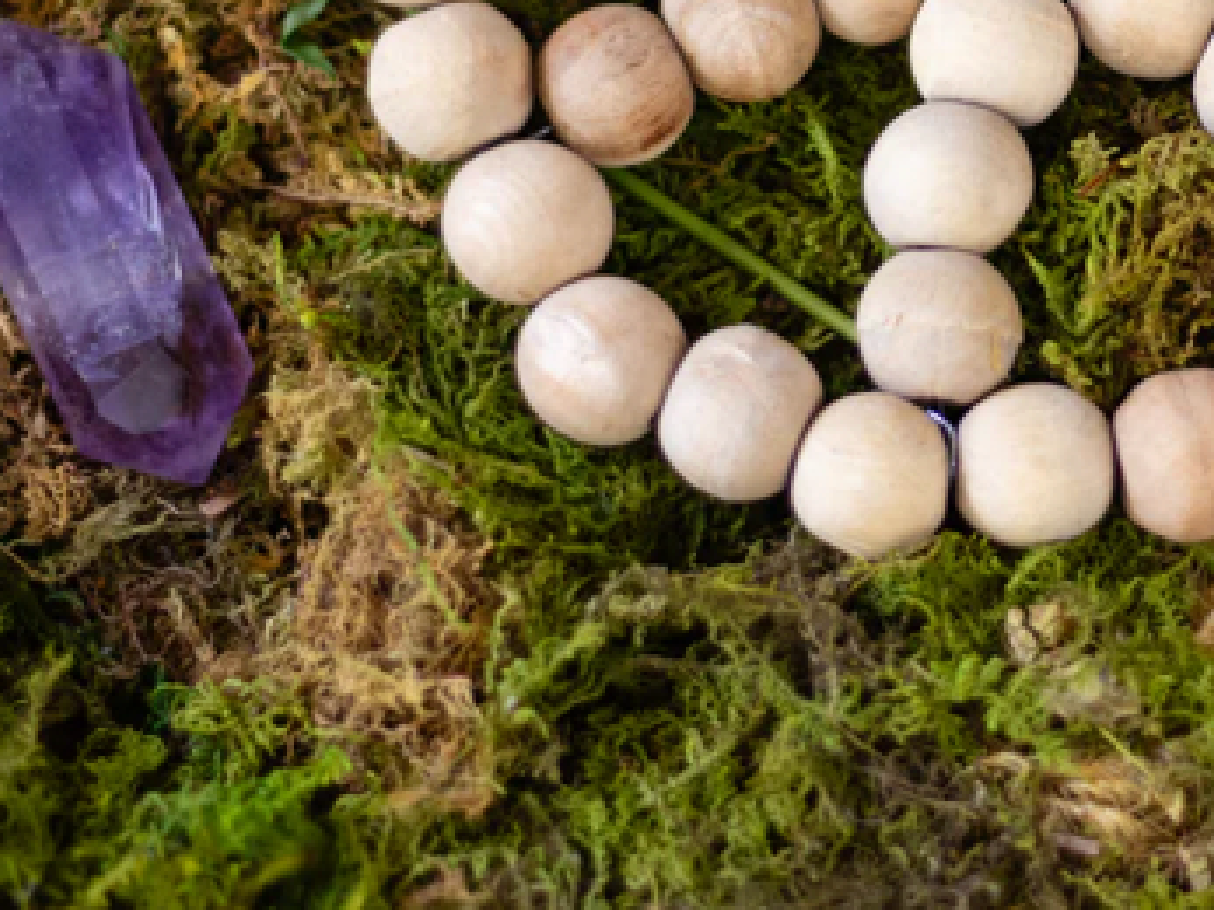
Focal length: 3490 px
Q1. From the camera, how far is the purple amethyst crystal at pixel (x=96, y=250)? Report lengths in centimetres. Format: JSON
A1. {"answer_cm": 40.6}

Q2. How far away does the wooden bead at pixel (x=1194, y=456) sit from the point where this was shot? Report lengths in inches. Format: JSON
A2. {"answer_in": 15.8}

